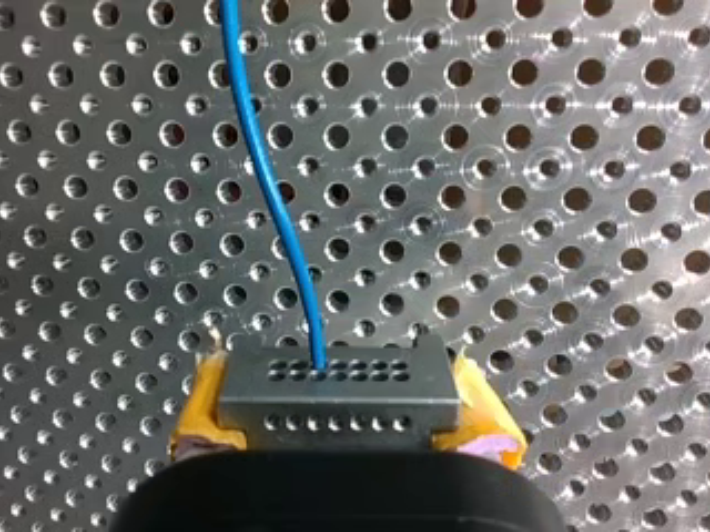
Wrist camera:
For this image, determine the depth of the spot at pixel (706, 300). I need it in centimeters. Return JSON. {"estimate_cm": 23.1}
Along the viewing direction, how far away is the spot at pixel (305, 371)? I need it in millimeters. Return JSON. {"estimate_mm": 116}
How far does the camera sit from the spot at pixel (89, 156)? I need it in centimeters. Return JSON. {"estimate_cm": 24.7}
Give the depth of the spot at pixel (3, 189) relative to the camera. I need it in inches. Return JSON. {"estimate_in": 10.0}
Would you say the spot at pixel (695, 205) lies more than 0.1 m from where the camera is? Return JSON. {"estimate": true}
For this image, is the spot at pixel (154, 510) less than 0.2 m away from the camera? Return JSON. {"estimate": true}
